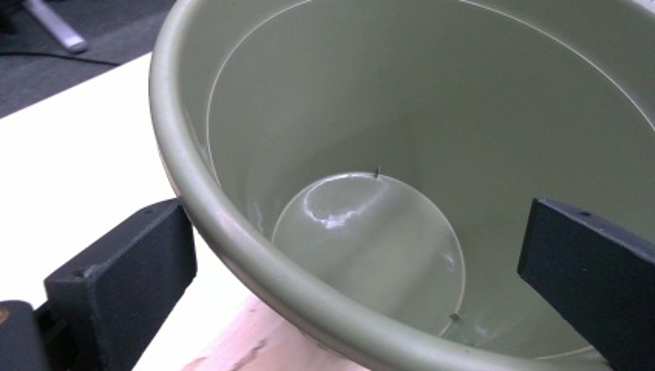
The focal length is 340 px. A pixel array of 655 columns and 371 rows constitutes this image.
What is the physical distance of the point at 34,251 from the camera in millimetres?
263

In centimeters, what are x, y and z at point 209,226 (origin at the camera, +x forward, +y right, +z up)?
(7.4, -2.6, -0.9)

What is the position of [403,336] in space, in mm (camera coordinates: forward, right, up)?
(64, 15, -29)

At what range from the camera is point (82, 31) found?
4.656ft

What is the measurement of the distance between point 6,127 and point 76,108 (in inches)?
2.38

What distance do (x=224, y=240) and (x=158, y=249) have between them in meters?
0.013

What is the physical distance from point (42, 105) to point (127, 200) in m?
0.158

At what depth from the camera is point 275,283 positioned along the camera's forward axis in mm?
68

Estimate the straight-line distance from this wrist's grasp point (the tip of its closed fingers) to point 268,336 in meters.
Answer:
0.172

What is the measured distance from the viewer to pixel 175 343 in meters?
0.235

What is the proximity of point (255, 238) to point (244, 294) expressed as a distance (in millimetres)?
204

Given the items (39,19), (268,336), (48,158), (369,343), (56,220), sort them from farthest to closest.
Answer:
1. (39,19)
2. (48,158)
3. (56,220)
4. (268,336)
5. (369,343)

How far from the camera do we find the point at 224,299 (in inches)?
10.02

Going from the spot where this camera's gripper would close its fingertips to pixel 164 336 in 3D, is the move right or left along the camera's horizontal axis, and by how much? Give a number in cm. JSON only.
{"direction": "left", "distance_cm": 12.6}

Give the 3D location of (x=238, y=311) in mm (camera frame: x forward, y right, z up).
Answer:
(250, -67, -94)

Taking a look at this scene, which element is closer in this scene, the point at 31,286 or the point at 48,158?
the point at 31,286

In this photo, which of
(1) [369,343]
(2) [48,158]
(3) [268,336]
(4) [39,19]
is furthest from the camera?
(4) [39,19]

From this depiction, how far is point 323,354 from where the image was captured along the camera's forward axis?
23.9 centimetres

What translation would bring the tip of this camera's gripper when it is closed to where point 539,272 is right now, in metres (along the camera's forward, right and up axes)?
(-0.033, 0.042, -0.014)

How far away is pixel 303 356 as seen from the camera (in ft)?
0.779

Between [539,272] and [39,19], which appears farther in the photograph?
[39,19]

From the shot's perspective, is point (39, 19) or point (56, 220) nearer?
point (56, 220)

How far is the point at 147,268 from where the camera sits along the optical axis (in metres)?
0.065

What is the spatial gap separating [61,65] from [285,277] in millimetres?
1683

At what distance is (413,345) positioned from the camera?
0.207 feet

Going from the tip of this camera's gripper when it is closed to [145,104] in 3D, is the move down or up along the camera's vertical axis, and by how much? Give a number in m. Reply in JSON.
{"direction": "up", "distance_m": 0.094}
